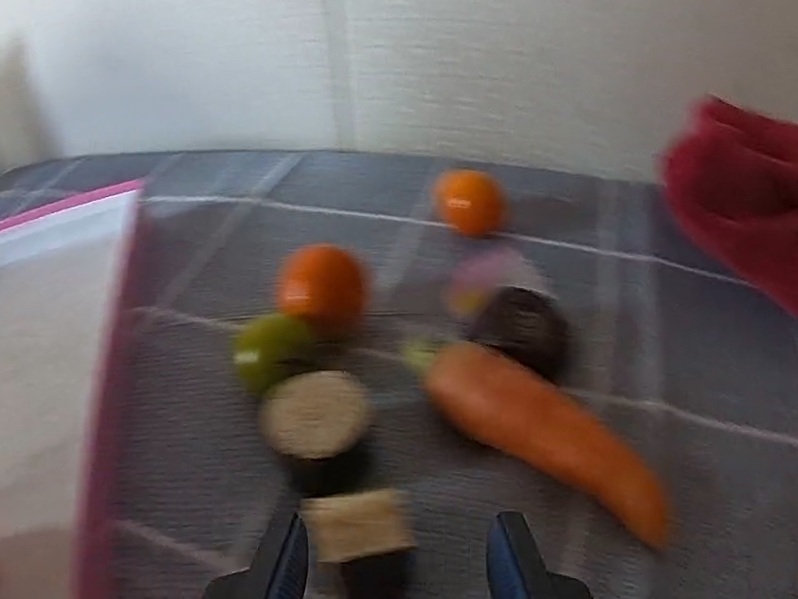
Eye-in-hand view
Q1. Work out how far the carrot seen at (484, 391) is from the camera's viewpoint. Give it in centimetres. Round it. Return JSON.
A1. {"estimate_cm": 19}

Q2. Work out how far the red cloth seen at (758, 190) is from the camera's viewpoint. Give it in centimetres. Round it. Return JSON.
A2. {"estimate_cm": 23}

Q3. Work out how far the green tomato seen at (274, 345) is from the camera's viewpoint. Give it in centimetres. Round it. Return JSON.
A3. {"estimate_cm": 21}

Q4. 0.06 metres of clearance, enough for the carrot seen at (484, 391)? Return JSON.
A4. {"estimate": true}

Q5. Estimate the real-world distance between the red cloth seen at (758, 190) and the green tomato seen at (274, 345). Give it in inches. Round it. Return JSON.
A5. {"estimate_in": 9}

